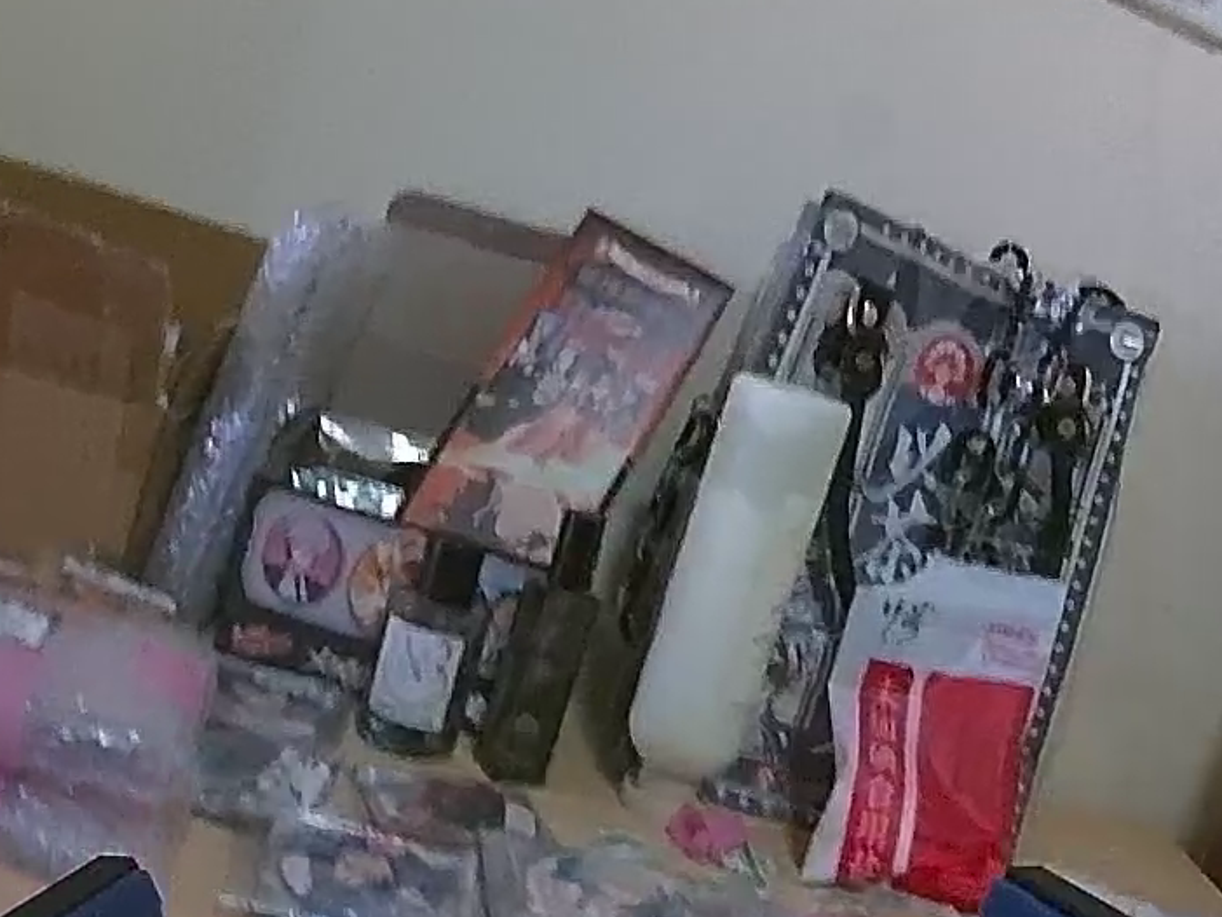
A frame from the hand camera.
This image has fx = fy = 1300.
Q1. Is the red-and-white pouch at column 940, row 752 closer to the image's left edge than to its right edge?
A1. no

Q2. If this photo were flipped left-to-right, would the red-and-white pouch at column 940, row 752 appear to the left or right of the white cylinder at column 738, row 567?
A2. left

